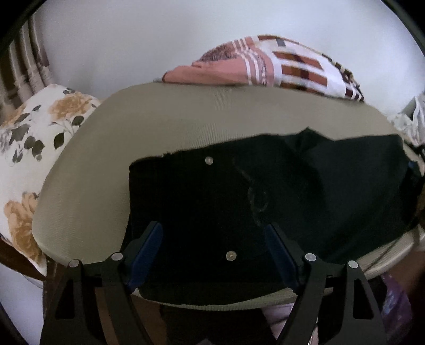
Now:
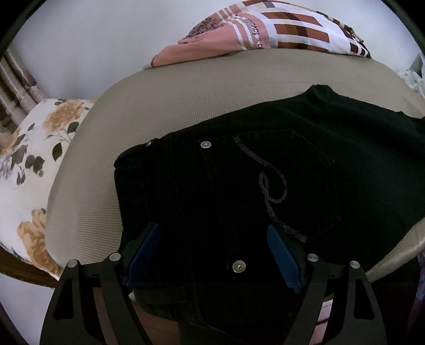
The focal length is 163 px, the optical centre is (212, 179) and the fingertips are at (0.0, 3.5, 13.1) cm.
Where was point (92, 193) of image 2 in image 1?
[93, 188]
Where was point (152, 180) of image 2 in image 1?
[163, 187]
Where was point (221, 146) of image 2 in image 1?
[221, 164]
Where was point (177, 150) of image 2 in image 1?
[186, 165]
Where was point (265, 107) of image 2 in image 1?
[260, 139]
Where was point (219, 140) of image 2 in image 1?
[220, 159]
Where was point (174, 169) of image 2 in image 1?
[183, 180]
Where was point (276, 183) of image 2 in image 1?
[260, 197]
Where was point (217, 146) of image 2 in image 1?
[218, 164]
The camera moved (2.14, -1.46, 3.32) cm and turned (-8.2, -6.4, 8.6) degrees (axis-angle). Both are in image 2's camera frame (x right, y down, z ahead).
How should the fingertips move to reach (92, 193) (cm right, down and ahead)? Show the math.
Same point in image 1: (93, 188)
Lens distortion: too large to triangulate
Estimated depth ≈ 21.6 cm
Right of the camera ≈ -20.0 cm
Down from the camera ≈ 2.5 cm
From the fingertips = (right, down, depth) - fingertips = (-20.0, 2.5, 21.6) - (0.0, 3.5, 13.1) = (-20.0, -1.0, 8.5) cm
Would closing now pinch that exact spot? no
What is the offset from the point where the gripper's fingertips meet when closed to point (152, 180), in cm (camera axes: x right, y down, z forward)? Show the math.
Same point in image 1: (163, 187)
Lens distortion: small
Corrected for the turn = (163, 187) rotated by (8.2, 6.4, -8.6) degrees = (182, 170)
Disparity in x = 182 - 152 = 30 px
Pixels from centre = 182 - 212 = -30 px
Depth = (focal length · move right - pixels from centre · move ahead) / disparity = (163 · 2.14 - (-30) · 3.32) / 30 = (348.82 - (-99.6)) / 30 = 448.42 / 30 = 14.9 cm
Right of the camera ≈ -5.8 cm
Down from the camera ≈ 0.2 cm
From the fingertips = (right, down, depth) - fingertips = (-5.8, 0.2, 14.9) - (0.0, 3.5, 13.1) = (-5.8, -3.3, 1.8) cm
Would closing now pinch that exact spot? no
